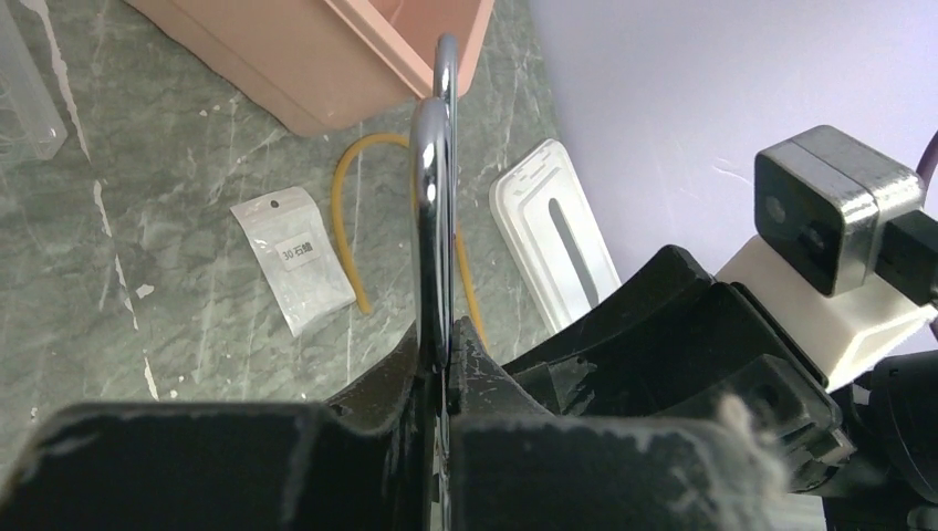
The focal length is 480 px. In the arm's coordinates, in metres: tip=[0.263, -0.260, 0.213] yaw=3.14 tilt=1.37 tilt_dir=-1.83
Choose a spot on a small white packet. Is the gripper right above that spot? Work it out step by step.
Small white packet: at (278, 218)
Where the gripper would land: (185, 376)
Offset right in the picture ≈ 0.033 m
Offset up in the picture ≈ 0.110 m
Picture right, in the arm's axes = (cos(yaw), sin(yaw)) = (cos(3.14), sin(3.14)) = (-1.000, 0.002)
Picture up, in the arm's axes = (-sin(yaw), cos(yaw)) = (-0.002, -1.000)
Move = offset right × picture right + offset up × picture up = 0.033 × (-1.000, 0.002) + 0.110 × (-0.002, -1.000) = (-0.033, -0.110) m
Goal = tip + move = (0.263, -0.260) + (-0.033, -0.110) = (0.230, -0.370) m
Distance to move = √((-0.033)² + (-0.110)²) = 0.115 m
Lined up (within 0.02 m)? 0.115 ≥ 0.02, so no
